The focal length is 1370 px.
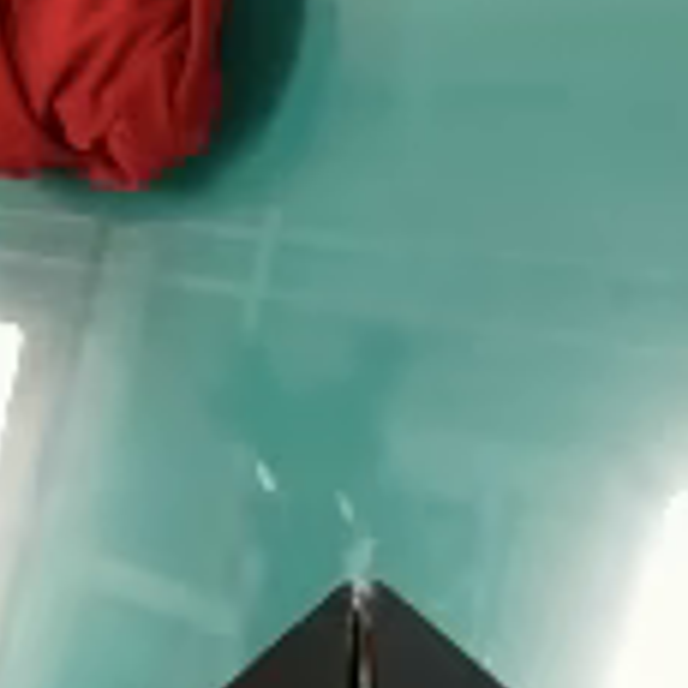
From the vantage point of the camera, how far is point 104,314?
70.5 centimetres

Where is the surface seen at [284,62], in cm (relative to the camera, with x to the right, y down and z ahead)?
(-2.9, -13.7, 67.5)

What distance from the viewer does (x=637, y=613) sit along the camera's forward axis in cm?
52.1

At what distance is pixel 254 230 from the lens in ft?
2.174

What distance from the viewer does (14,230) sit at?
2.486ft

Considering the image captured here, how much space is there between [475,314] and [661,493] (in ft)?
0.372

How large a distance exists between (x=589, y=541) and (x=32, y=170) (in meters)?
0.334

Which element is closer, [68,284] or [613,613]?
[613,613]

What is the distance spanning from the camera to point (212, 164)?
2.251 feet

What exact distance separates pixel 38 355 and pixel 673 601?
14.36 inches

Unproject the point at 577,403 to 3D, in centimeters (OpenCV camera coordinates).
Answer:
(9.3, 2.4, 55.4)

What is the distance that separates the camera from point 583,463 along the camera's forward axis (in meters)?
0.547

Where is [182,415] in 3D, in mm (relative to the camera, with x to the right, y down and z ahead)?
(-78, 35, 661)

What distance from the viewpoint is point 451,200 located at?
608 mm

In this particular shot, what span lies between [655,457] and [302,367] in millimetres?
173

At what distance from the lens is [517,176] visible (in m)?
0.593

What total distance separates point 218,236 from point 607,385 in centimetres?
21.9

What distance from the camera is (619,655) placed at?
520 millimetres

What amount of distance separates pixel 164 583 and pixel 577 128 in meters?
0.280
